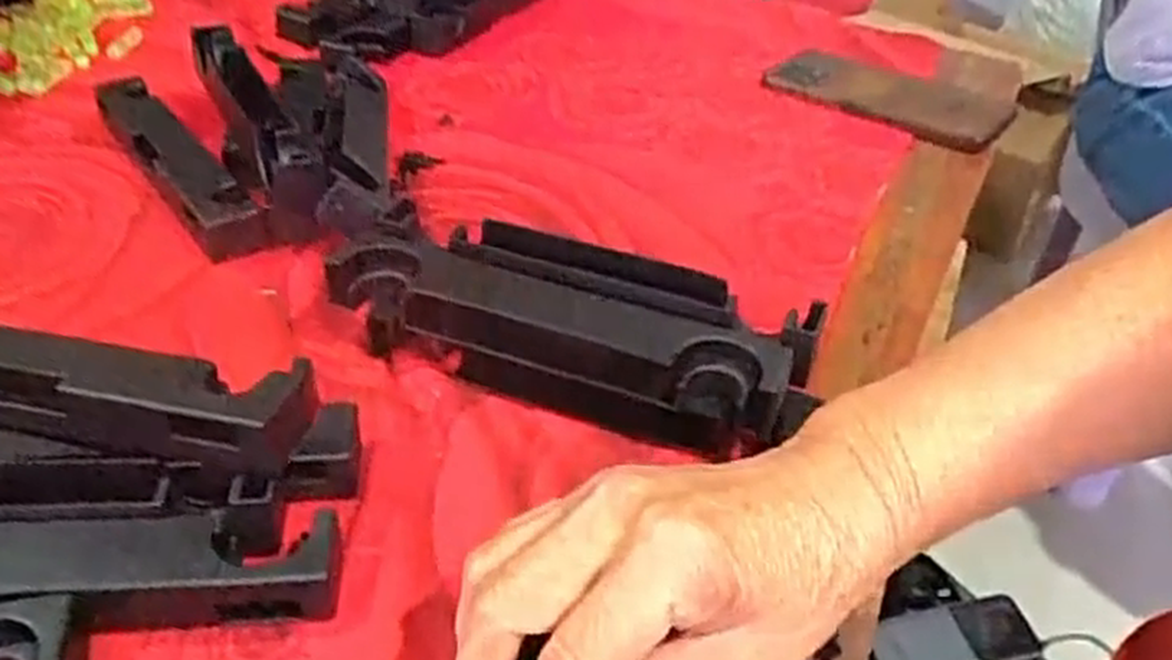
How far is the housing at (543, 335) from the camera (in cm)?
43.6
